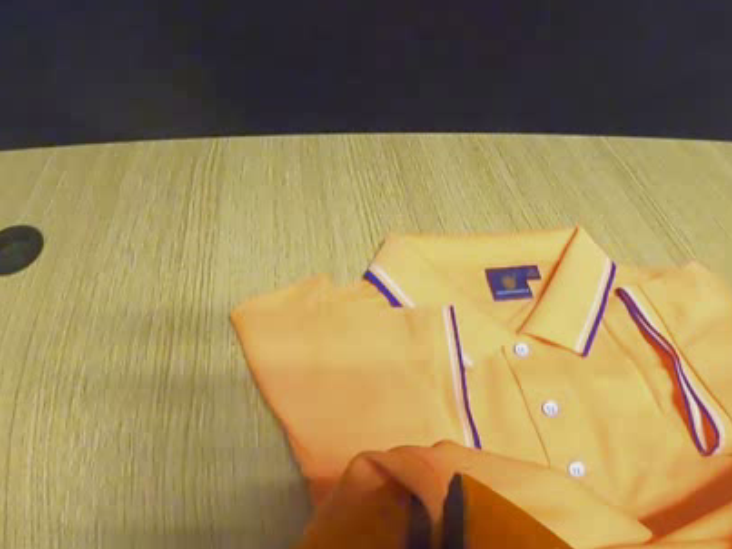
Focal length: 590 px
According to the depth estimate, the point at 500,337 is 14.1in from the camera.
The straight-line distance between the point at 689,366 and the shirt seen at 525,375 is 4.5in.
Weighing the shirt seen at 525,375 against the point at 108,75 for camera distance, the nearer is the shirt seen at 525,375.
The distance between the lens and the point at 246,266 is 15.9in.
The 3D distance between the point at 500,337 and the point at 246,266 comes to 7.2in.
